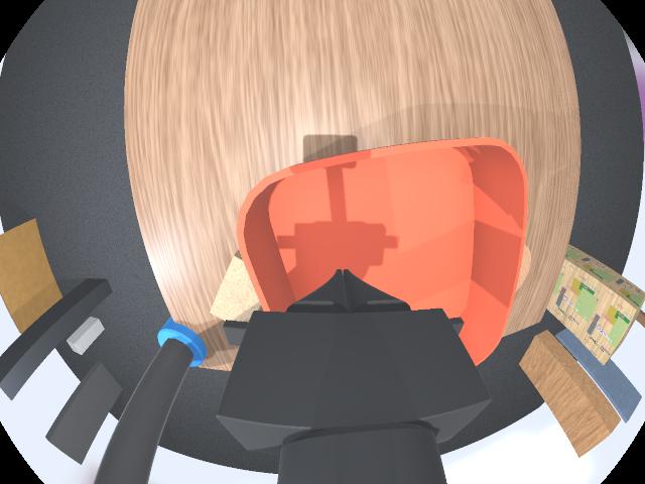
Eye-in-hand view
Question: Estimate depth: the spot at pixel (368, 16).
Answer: 162 millimetres

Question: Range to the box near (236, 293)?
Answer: 251 millimetres

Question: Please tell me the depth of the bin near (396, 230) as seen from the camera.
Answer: 249 millimetres

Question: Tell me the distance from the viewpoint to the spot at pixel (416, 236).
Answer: 252 millimetres

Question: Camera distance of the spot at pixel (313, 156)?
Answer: 223 millimetres

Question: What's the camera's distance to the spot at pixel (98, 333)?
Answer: 1107 millimetres

